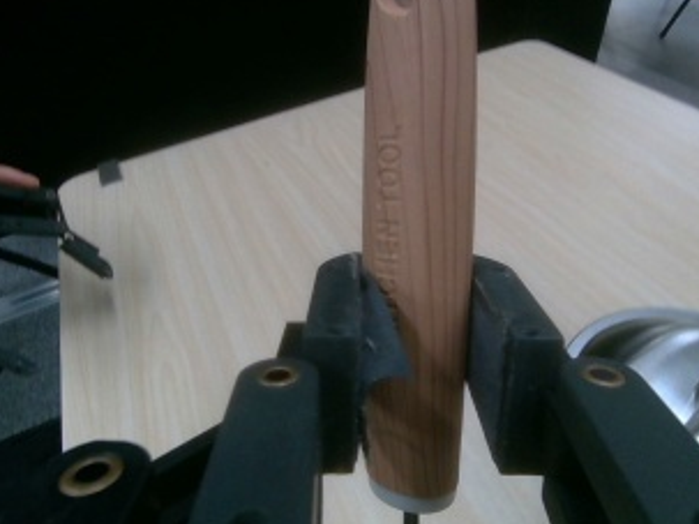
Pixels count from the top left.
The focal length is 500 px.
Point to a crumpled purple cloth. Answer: not found
Which of the wooden handle and the spot at pixel (305, 40) is at the front, depth-wise? Answer: the wooden handle
